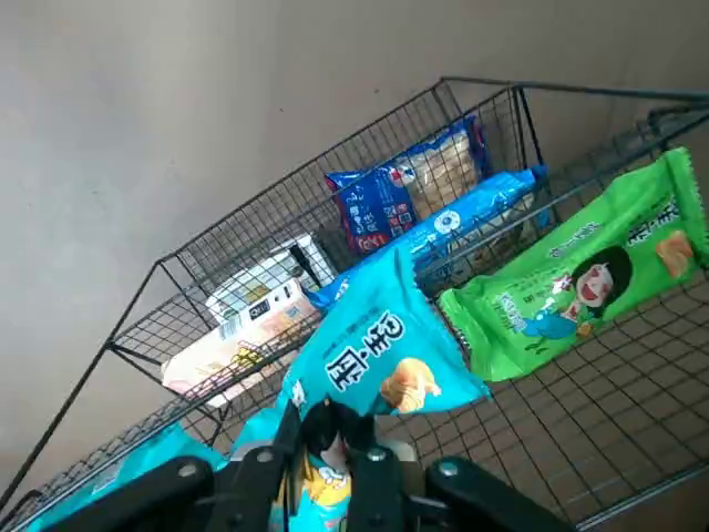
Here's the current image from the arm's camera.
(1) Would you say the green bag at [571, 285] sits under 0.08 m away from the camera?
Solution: no
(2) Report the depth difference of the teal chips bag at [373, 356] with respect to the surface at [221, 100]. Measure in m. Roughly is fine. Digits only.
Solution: -0.40
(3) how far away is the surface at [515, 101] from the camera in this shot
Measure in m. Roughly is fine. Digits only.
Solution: 0.34
